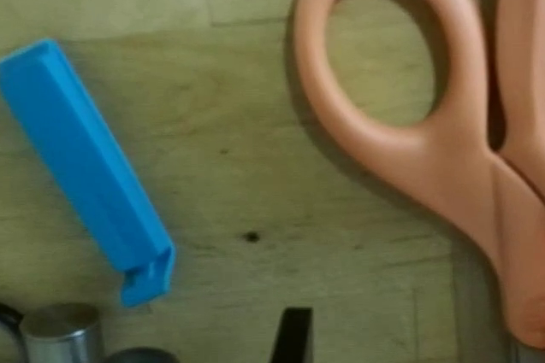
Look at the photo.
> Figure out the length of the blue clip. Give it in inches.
2.4
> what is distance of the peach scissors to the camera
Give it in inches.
5.9
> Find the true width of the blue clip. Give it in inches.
0.7
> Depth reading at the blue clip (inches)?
5.6
